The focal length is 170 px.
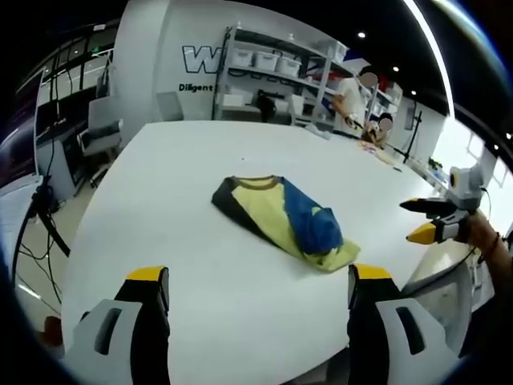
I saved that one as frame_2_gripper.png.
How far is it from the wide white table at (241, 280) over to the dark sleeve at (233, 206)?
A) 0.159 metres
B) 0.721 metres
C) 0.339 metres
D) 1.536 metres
A)
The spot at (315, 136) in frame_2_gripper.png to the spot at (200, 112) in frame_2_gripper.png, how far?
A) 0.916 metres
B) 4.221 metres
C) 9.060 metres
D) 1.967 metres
D)
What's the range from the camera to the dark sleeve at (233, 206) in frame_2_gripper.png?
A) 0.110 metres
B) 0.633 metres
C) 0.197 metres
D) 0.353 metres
D)
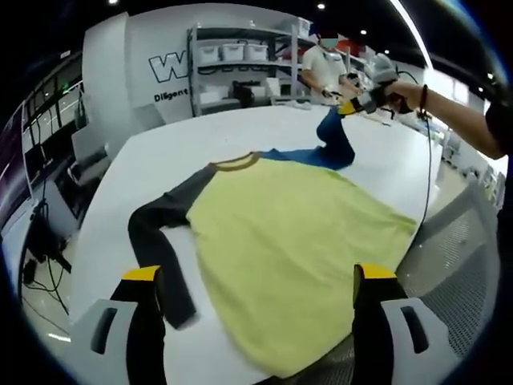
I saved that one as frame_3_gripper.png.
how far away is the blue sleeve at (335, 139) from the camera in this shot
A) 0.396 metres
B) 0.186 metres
A)
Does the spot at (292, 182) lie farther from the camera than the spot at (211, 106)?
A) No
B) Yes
A)
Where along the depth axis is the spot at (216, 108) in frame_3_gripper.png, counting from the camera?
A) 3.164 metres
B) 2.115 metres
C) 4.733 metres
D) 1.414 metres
B)
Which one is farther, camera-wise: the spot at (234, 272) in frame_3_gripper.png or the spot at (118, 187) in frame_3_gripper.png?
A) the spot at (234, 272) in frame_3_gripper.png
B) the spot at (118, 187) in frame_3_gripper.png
B)
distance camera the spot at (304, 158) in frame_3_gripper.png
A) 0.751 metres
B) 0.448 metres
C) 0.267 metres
B)
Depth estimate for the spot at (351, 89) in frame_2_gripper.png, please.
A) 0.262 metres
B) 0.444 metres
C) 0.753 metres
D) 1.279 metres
D)
